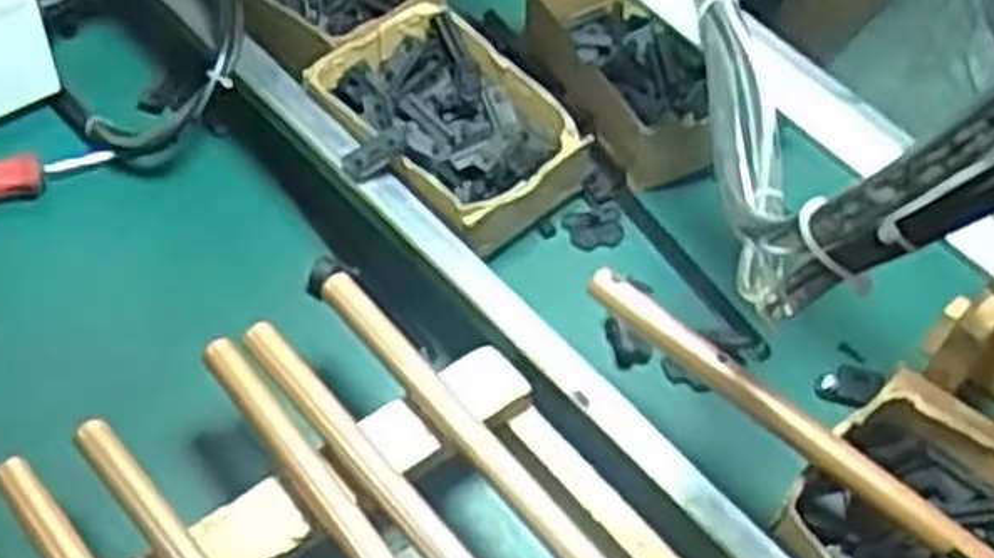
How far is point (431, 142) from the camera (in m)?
0.670
